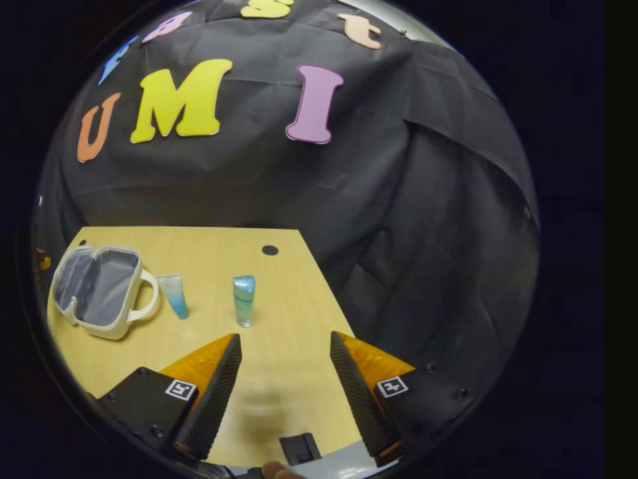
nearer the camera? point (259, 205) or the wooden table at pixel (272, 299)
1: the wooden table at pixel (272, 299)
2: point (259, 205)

1

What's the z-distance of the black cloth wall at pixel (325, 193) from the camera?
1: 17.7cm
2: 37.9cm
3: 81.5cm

3

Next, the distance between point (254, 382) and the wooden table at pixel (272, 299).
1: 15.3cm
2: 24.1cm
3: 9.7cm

2

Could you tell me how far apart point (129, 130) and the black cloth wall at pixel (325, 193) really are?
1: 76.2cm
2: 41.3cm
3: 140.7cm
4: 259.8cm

1

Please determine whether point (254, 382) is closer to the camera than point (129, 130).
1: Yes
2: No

1

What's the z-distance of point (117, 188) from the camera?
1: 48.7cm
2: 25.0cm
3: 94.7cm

1

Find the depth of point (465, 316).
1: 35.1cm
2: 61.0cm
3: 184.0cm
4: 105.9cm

2

